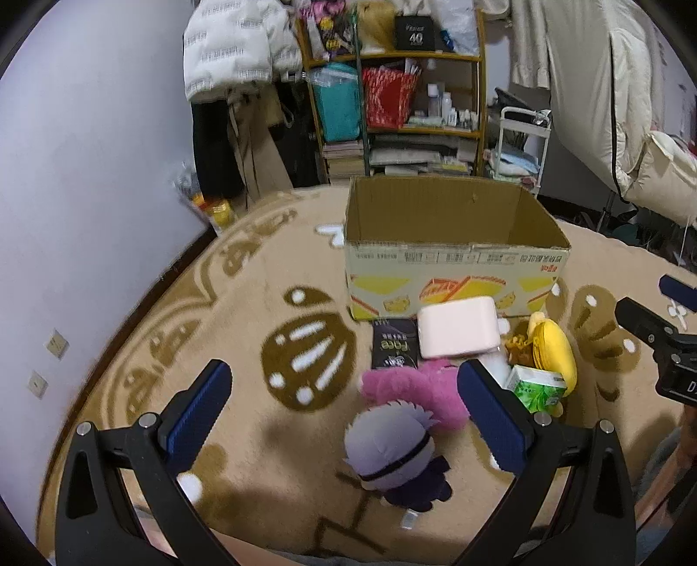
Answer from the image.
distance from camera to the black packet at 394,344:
26.5 cm
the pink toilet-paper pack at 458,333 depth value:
23.0 cm
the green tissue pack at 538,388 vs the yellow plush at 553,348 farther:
the yellow plush
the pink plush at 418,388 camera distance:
20.9 cm
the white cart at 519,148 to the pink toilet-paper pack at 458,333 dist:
108.4 cm
